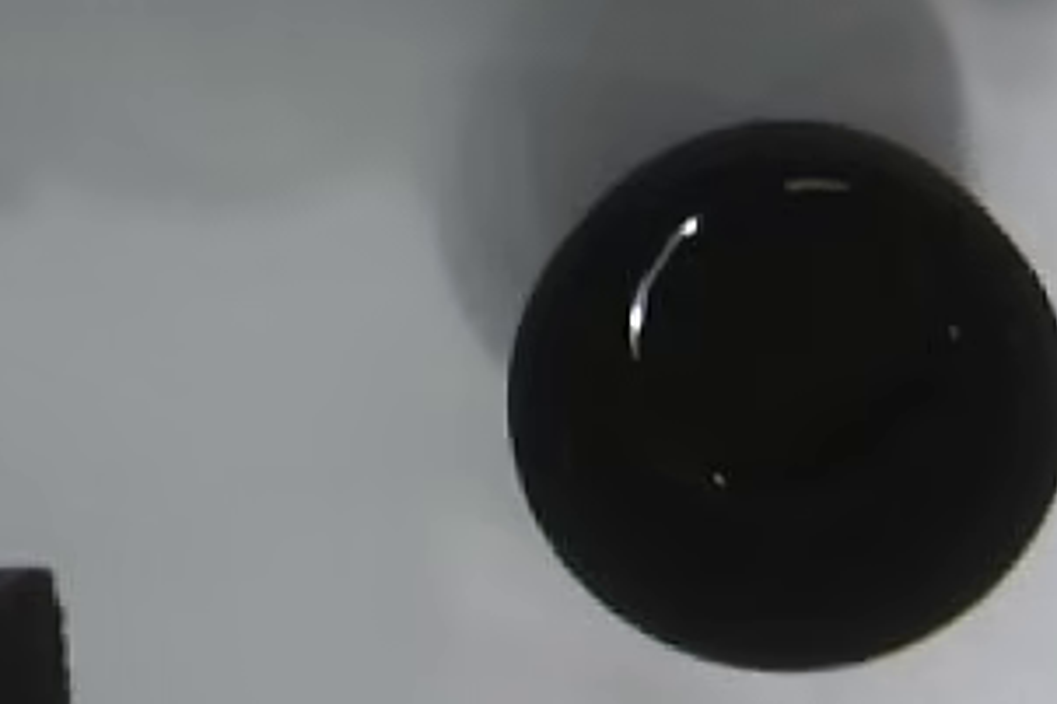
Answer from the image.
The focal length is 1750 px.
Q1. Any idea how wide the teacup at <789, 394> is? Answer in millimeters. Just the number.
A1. 52

